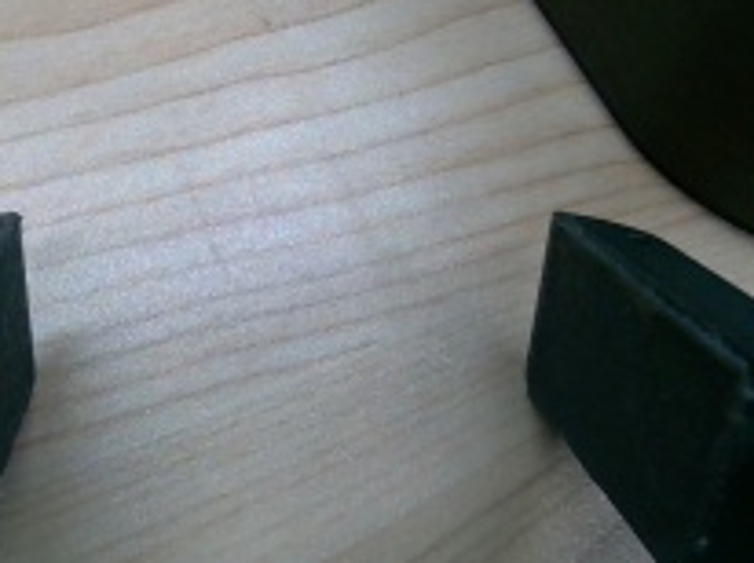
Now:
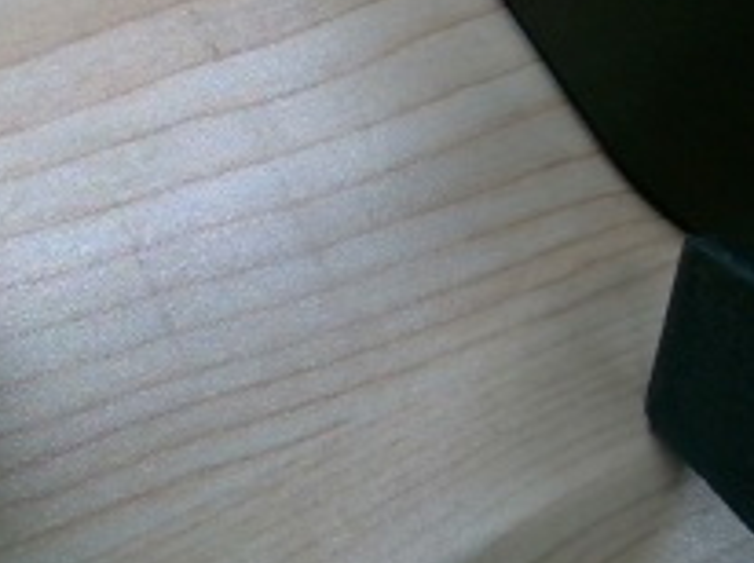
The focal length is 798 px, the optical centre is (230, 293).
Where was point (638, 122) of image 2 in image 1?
[647, 94]
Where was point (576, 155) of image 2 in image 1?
[591, 127]
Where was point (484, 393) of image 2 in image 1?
[501, 325]
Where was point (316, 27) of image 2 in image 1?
[359, 8]
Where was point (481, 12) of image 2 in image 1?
[508, 2]
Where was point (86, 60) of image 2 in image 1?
[151, 27]
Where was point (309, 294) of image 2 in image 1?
[345, 233]
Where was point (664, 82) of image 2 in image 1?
[670, 55]
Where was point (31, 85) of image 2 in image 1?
[101, 46]
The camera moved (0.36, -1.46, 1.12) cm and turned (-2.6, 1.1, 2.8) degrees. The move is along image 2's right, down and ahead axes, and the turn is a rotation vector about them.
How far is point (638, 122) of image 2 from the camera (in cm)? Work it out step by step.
Same point in image 1: (647, 94)
Lens distortion: small
With the camera's turn undone = (647, 94) rotated by (2.6, -1.1, -2.8) degrees = (622, 37)
Disparity in y = 37 - 122 = -85 px
Pixels from centre = 37 - 293 = -256 px
Depth = (focal length * move down - pixels from centre * move ahead) / disparity = (798 * (-1.46) - (-256) * 1.12) / (-85) = (-1165.08 - (-286.72)) / (-85) = -878.36 / (-85) = 10.3 cm
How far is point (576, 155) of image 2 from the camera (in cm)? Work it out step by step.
Same point in image 1: (591, 127)
Lens distortion: small
With the camera's turn undone = (591, 127) rotated by (2.6, -1.1, -2.8) degrees = (567, 73)
Disparity in y = 73 - 155 = -82 px
Pixels from centre = 73 - 293 = -220 px
Depth = (focal length * move down - pixels from centre * move ahead) / disparity = (798 * (-1.46) - (-220) * 1.12) / (-82) = (-1165.08 - (-246.4)) / (-82) = -918.68 / (-82) = 11.2 cm
